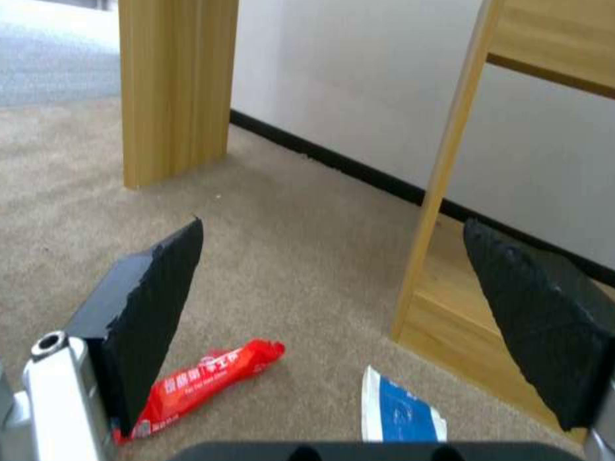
From where the picture was taken, the spot at pixel (455, 299) is about 61.9 cm away.
The spot at pixel (339, 337) lies at roughly 63.8 cm from the camera.
The distance from the camera to the spot at pixel (387, 431) is 44.8 cm.
A string stretched from the spot at pixel (515, 88) to the spot at pixel (365, 106) would measure 48.4 cm.
Along the camera's viewing axis, the spot at pixel (169, 283) is 9.7 cm out.
